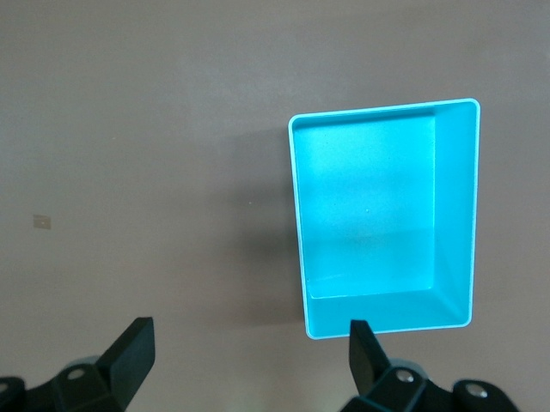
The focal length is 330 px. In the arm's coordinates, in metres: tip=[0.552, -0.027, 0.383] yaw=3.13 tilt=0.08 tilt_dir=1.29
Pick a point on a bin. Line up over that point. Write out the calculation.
Bin: pixel (455, 214)
Going straight down, the gripper lands at: (272, 199)
Error right in the picture ≈ 0.267 m
Error up in the picture ≈ -0.015 m
Picture right, in the arm's axes = (cos(yaw), sin(yaw)) = (cos(3.13), sin(3.13)) = (-1.000, 0.012)
Picture up, in the arm's axes = (-sin(yaw), cos(yaw)) = (-0.012, -1.000)
Move = error right * picture right + error up * picture up = 0.267 * (-1.000, 0.012) + (-0.015) * (-0.012, -1.000) = (-0.267, 0.018) m
New position = tip + move = (0.552, -0.027) + (-0.267, 0.018) = (0.285, -0.009) m
Distance to move = sqrt((-0.267)^2 + 0.018^2) = 0.268 m
Lined up to begin with (within 0.02 m)? 0.268 >= 0.02, so no
